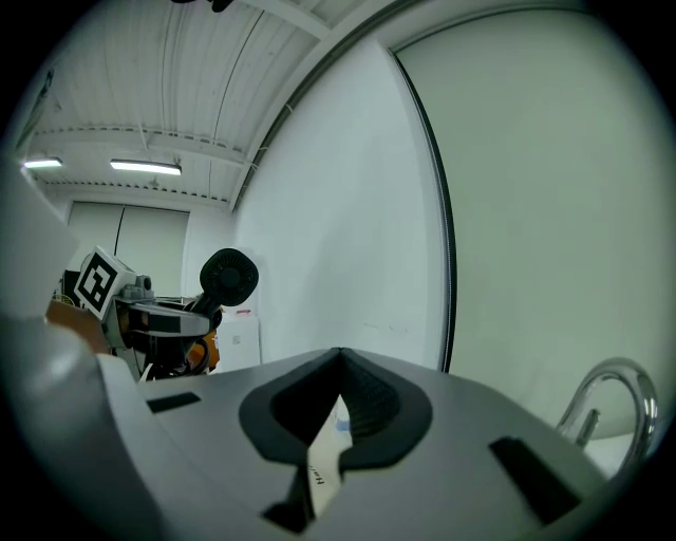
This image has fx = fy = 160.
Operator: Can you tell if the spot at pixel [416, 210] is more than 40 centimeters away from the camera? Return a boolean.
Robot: False
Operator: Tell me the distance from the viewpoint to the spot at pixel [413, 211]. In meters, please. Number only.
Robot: 0.31
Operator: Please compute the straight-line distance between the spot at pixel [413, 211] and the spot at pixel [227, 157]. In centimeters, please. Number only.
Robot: 264
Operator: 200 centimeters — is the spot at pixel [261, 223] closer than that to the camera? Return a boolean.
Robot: True
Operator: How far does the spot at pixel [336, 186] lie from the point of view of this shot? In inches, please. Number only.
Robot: 20
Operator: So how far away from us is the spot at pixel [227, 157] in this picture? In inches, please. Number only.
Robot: 65
